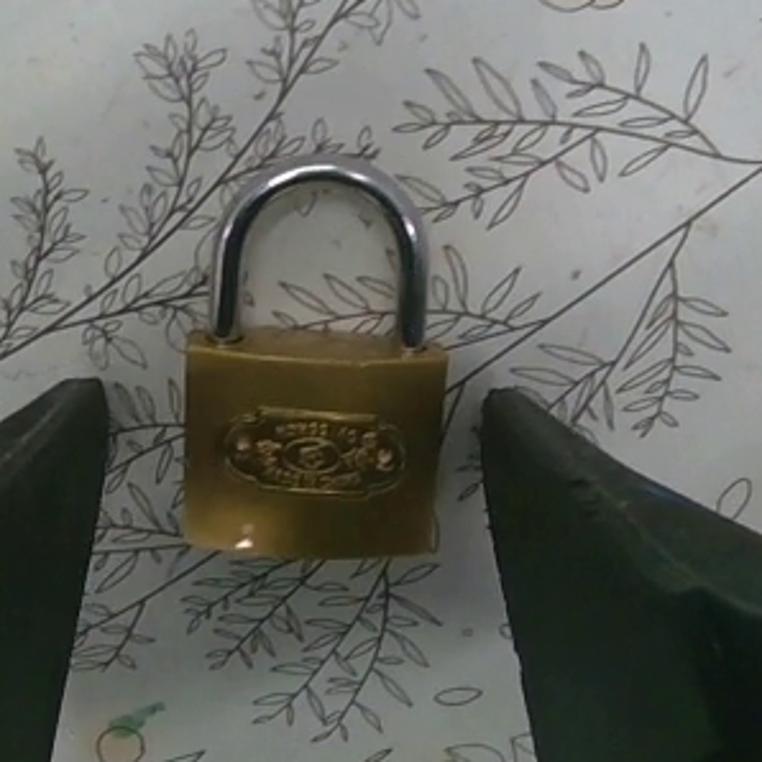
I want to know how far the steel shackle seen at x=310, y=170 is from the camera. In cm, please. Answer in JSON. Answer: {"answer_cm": 14.1}
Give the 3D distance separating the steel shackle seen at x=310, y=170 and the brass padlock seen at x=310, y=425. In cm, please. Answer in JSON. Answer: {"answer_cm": 3.7}
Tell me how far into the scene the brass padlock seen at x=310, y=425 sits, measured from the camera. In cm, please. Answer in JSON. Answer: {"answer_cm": 14.6}
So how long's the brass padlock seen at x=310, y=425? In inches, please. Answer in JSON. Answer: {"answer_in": 2.3}
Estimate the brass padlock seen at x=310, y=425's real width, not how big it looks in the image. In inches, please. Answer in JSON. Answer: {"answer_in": 1.5}
